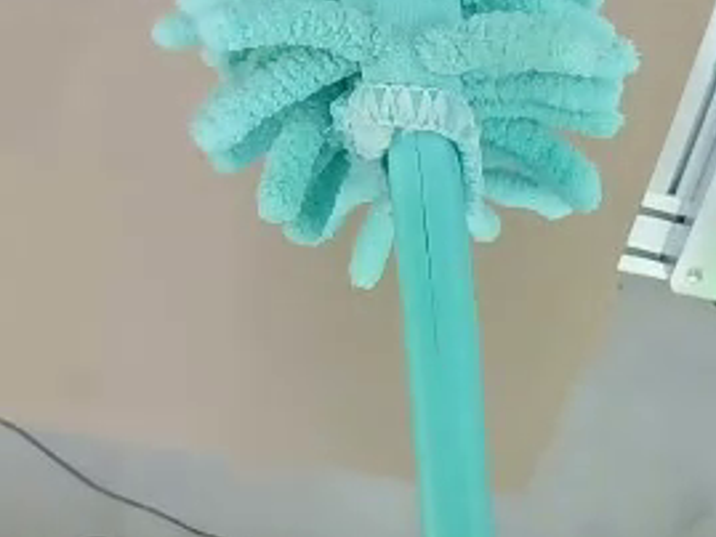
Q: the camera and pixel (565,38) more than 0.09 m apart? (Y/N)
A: Y
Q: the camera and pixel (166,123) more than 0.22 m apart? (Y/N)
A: Y
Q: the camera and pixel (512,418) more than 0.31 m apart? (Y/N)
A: Y
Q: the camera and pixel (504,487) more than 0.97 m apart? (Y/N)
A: N
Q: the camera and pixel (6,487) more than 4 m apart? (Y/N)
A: N
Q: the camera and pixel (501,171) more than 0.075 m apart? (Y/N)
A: Y
